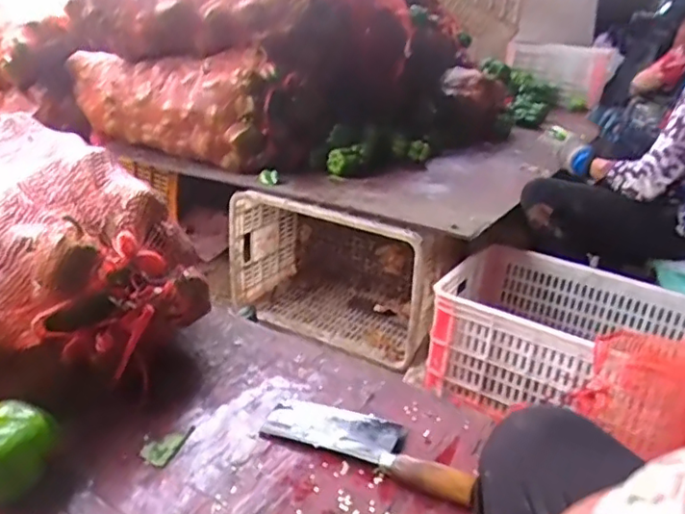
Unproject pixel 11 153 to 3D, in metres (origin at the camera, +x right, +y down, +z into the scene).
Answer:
(-0.464, -0.145, 0.826)

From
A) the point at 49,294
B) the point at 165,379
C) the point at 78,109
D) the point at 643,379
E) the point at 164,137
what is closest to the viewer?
the point at 49,294

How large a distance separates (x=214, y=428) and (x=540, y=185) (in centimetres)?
104.4

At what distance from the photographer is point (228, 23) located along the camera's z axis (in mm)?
1516

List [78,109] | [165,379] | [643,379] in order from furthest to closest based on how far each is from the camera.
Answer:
1. [78,109]
2. [643,379]
3. [165,379]

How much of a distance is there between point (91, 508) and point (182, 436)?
0.120m

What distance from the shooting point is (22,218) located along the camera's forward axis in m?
0.681

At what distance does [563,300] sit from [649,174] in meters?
0.380

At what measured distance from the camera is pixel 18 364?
619mm

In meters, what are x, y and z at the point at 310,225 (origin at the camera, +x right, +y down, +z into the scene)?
(-0.091, -0.088, 1.669)

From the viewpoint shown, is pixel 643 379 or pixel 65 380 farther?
pixel 643 379

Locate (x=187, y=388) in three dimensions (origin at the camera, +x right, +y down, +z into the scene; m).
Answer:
(-0.192, 0.162, 0.728)

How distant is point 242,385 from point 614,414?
2.140ft

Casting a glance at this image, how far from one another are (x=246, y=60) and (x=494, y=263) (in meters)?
0.843

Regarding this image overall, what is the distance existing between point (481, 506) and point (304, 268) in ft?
3.967

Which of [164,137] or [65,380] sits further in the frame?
[164,137]

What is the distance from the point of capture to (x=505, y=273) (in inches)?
56.11

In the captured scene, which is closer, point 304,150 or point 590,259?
point 590,259

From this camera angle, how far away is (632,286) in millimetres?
1286

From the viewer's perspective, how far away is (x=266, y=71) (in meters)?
1.494

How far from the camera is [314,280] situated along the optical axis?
1690 millimetres

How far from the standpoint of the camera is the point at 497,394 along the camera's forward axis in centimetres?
116.4

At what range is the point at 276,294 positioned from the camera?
64.98 inches
